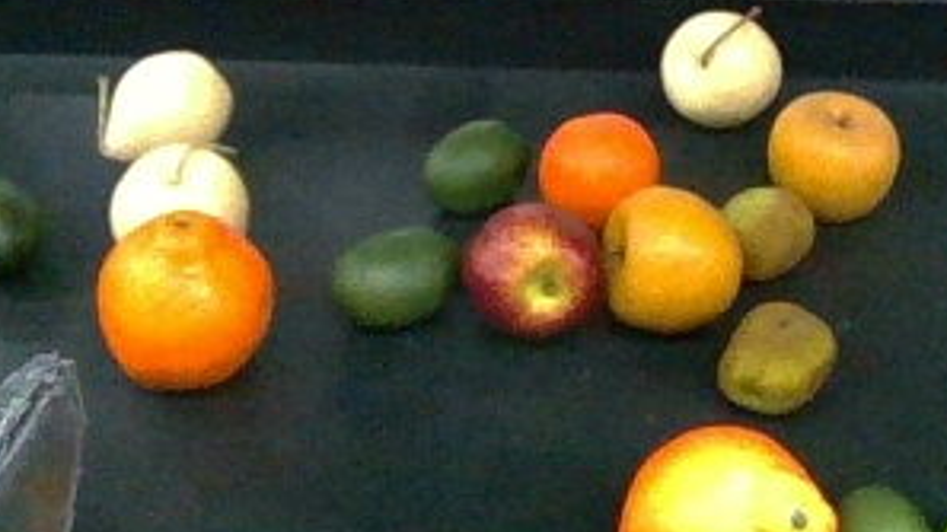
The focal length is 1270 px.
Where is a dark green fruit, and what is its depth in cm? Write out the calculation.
Position in the image: (473, 170)
Edges: (425, 165), (527, 165)
Size in pixels = 527 − 425 = 102 px
True size ≈ 6.9 cm
Depth = focal length × true size / size in pixels = 1270 × 6.9 / 102 = 85.9 cm
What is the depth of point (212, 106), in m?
0.895
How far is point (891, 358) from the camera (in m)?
0.731
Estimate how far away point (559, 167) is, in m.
0.818
